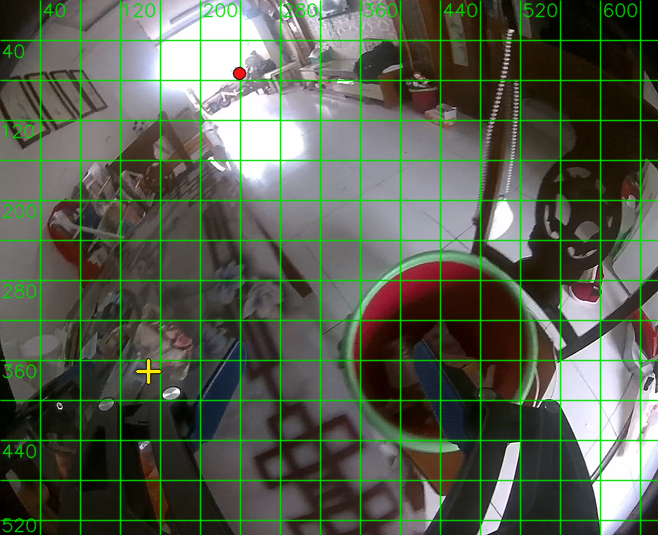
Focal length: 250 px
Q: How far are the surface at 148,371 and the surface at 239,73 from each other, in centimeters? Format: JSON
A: {"estimate_cm": 561}
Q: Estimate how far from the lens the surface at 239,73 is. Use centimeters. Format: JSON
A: {"estimate_cm": 361}
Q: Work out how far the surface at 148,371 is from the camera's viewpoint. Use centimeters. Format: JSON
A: {"estimate_cm": 28}
